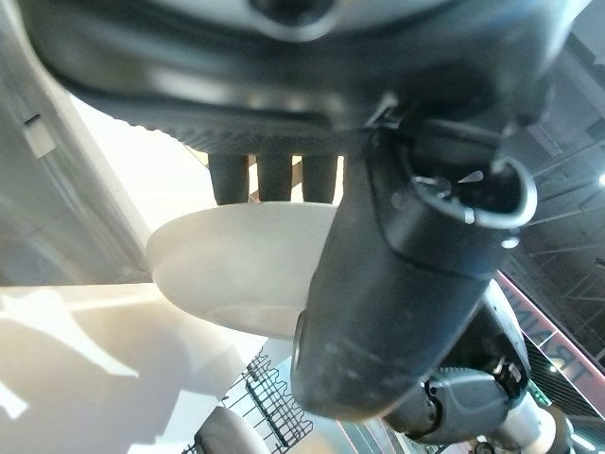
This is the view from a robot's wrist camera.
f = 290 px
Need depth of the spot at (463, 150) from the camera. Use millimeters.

Roughly 62mm.

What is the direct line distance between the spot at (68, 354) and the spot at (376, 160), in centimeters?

About 15.5cm apart.

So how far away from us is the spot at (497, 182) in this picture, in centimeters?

I'd estimate 6.4cm.

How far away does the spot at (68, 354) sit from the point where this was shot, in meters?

Approximately 0.127m.

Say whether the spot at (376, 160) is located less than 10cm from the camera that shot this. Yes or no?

yes

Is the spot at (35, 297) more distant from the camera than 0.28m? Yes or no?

no

